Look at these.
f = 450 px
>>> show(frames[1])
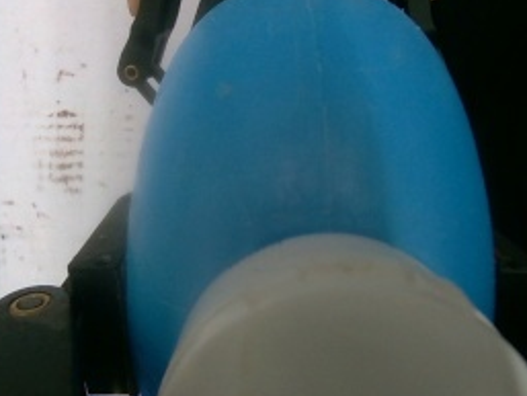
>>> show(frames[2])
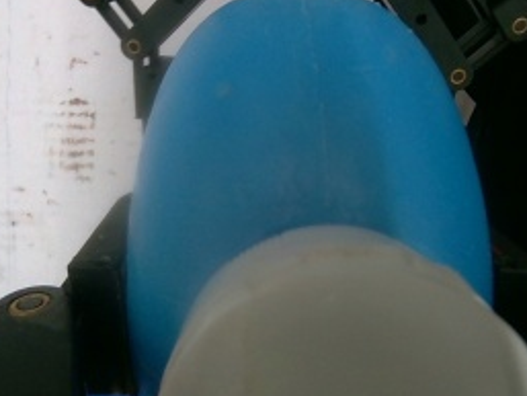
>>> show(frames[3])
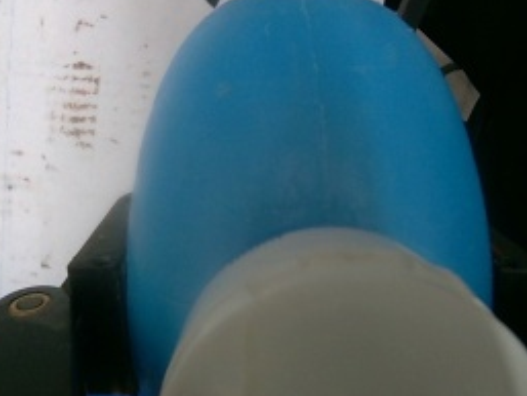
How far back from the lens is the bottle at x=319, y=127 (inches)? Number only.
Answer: 3.1
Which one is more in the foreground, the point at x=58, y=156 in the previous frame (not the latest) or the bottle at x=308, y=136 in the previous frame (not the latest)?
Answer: bottle at x=308, y=136 in the previous frame (not the latest)
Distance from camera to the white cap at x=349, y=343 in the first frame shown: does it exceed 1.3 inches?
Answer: yes
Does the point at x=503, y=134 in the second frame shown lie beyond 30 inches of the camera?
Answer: no
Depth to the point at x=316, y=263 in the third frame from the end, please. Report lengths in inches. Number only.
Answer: 2.5
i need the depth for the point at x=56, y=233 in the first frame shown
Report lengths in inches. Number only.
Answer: 15.4
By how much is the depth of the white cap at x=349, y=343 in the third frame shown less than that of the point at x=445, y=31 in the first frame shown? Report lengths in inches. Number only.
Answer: 16.2
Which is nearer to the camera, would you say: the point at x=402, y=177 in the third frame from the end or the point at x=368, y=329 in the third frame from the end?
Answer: point at x=368, y=329 in the third frame from the end
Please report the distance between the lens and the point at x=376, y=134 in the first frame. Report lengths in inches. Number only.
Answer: 3.1
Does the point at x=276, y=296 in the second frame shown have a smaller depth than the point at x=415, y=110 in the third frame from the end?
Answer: yes
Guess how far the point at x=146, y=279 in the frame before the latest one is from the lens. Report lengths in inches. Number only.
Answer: 3.2
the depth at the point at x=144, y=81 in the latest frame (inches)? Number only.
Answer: 14.5
